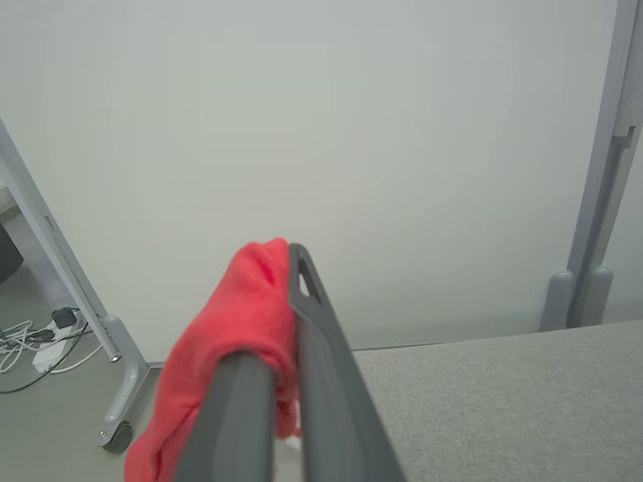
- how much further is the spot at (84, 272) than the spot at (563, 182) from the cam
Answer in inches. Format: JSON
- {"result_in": 4.7}
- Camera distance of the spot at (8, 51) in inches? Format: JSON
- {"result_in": 18.0}
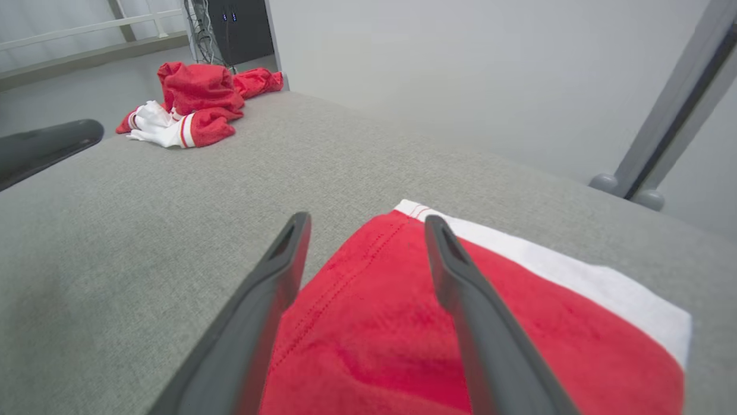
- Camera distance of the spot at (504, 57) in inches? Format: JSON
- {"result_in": 20.3}
